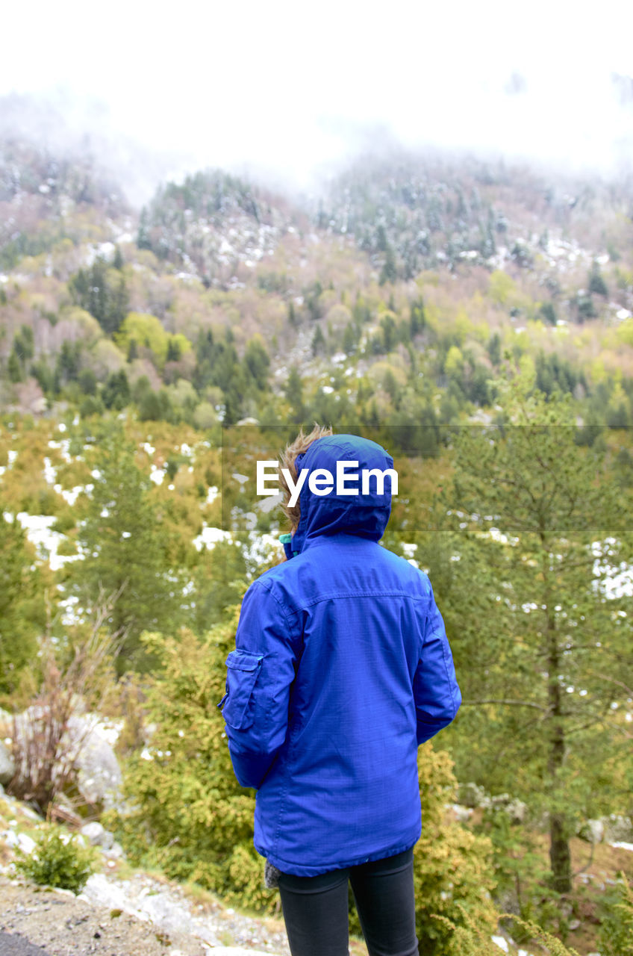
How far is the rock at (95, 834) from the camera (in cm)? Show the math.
Endpoints: (83, 824), (111, 848)
Physical size ≈ 34.0 cm
Apparent size = √((111 − 83)² + (848 − 824)²) = 37 px
Focal length ≈ 620 px
Depth = focal length × physical size / apparent size = 620 × 34.0 / 37 = 569.7 cm
